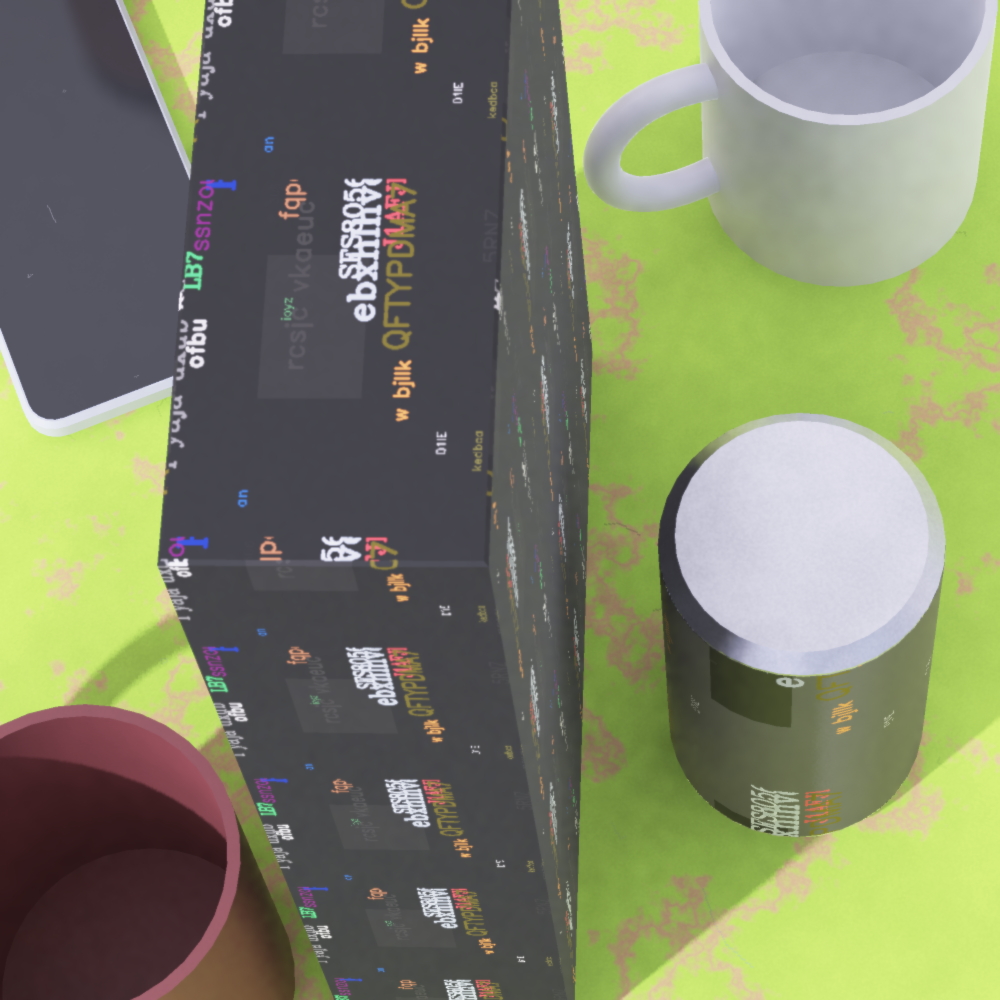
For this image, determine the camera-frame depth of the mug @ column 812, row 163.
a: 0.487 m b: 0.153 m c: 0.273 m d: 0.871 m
d
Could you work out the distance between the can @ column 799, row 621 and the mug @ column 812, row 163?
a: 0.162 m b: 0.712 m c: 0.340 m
a
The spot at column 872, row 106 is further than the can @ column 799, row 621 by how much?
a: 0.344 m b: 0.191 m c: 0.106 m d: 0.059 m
b
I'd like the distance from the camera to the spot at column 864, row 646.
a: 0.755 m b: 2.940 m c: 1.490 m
a
